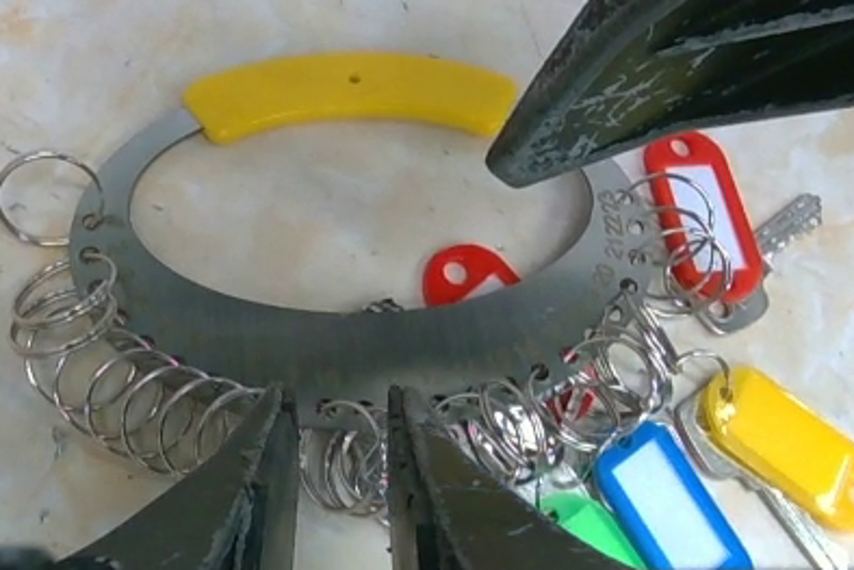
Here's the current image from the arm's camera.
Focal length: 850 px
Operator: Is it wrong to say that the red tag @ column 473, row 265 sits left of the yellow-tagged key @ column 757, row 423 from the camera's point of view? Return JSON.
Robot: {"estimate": "no"}
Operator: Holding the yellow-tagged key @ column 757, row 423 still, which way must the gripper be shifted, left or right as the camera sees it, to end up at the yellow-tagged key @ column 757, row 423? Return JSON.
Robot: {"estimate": "right"}
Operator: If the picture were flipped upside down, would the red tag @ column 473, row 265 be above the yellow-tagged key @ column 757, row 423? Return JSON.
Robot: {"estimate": "no"}
